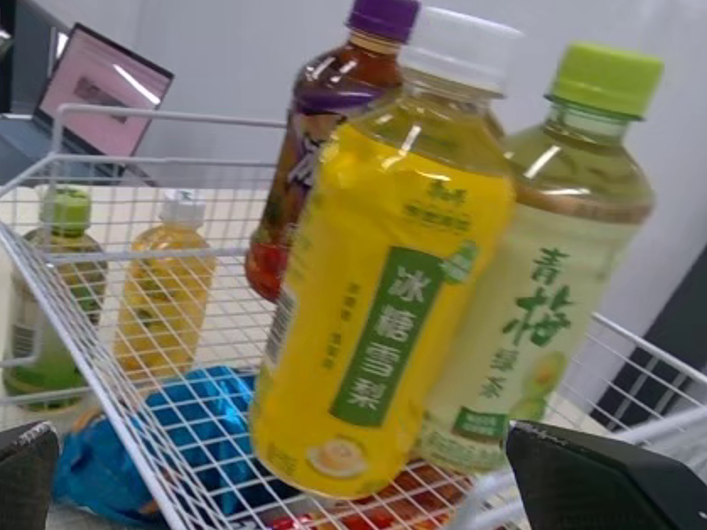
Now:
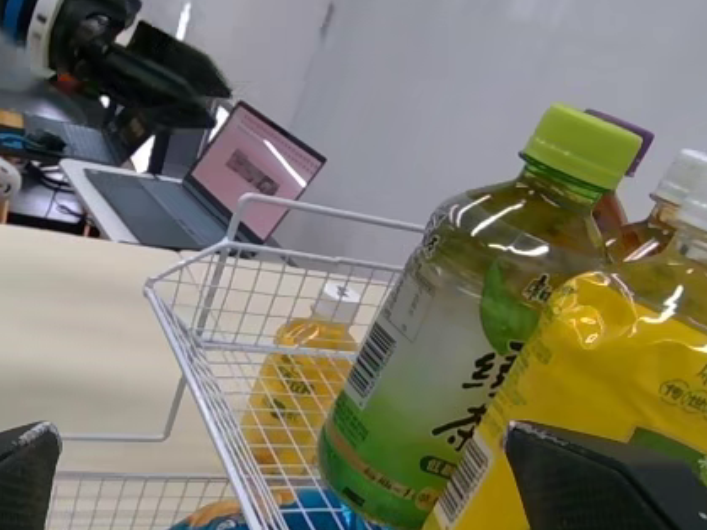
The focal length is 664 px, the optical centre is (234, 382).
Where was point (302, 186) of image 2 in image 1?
[156, 103]
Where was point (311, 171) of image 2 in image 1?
[160, 88]
